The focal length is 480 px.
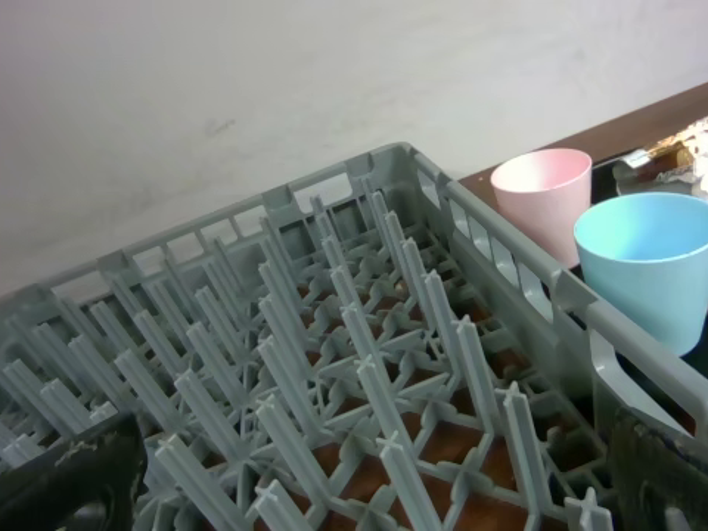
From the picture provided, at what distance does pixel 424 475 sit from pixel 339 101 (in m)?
0.437

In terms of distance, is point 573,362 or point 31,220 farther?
point 31,220

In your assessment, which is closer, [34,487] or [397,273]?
[34,487]

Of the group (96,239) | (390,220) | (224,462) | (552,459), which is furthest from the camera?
(96,239)

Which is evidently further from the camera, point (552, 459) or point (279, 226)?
point (279, 226)

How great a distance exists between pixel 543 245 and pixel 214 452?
0.950 feet

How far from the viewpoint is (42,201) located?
56.8cm

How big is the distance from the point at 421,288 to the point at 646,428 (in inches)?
12.46

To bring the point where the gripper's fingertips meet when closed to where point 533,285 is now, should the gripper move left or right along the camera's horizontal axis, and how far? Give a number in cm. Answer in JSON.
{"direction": "right", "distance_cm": 10.1}

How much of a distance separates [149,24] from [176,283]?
27.3 centimetres

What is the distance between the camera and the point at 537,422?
27.2cm

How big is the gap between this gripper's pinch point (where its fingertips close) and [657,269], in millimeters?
210

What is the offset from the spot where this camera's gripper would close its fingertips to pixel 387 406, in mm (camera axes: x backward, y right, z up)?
(-160, 14, -41)

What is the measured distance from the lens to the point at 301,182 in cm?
52.0

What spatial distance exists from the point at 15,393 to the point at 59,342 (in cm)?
5.1

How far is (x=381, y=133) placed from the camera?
0.591m

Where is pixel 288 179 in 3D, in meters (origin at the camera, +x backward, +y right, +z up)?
(-0.598, -0.080, 0.107)

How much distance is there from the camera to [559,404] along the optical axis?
271 mm

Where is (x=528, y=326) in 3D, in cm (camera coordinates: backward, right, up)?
(-29.0, 10.8, -3.8)

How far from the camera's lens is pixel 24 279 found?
60.3 cm

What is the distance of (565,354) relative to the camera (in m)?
0.256

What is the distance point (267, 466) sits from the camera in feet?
1.014

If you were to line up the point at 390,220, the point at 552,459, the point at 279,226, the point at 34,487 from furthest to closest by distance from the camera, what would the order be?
the point at 279,226
the point at 390,220
the point at 552,459
the point at 34,487

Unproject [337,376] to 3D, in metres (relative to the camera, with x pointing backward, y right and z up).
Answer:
(-0.364, -0.012, -0.084)

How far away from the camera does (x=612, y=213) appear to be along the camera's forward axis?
29.6cm

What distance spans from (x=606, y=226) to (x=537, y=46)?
1.228 ft

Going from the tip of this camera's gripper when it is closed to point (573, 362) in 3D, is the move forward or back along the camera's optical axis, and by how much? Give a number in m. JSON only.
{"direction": "forward", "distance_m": 0.159}
